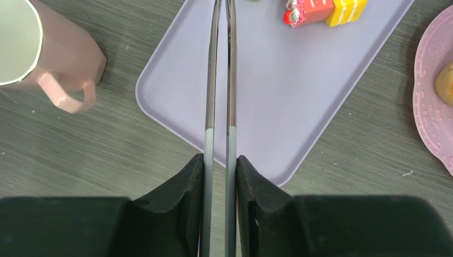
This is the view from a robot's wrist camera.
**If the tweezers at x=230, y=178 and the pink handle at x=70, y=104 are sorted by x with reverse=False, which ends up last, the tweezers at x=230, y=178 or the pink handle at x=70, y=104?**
the tweezers

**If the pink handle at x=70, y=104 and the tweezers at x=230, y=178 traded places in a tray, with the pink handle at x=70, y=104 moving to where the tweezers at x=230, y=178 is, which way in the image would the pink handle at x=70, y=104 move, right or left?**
right

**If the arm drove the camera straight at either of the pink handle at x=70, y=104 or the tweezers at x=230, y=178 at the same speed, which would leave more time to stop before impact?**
the pink handle

